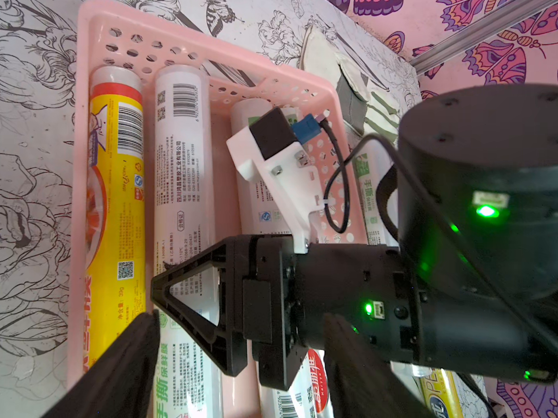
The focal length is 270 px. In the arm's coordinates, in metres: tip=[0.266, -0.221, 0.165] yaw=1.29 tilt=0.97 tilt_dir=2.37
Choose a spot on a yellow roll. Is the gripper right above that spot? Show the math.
Yellow roll: at (114, 192)
Going straight down, the gripper lands at: (153, 306)
Error right in the image ≈ -0.033 m
Error up in the image ≈ 0.071 m
Image right, in the arm's axes = (cos(yaw), sin(yaw)) = (cos(1.29), sin(1.29)) = (0.277, 0.961)
Image up, in the arm's axes = (-sin(yaw), cos(yaw)) = (-0.961, 0.277)
Move = error right · image right + error up · image up = -0.033 · (0.277, 0.961) + 0.071 · (-0.961, 0.277) = (-0.077, -0.012) m
Target = tip + move = (0.266, -0.221) + (-0.077, -0.012) = (0.189, -0.233) m
Length of the move = √((-0.077)² + (-0.012)²) = 0.078 m
Lined up (within 0.02 m)? 0.078 ≥ 0.02, so no
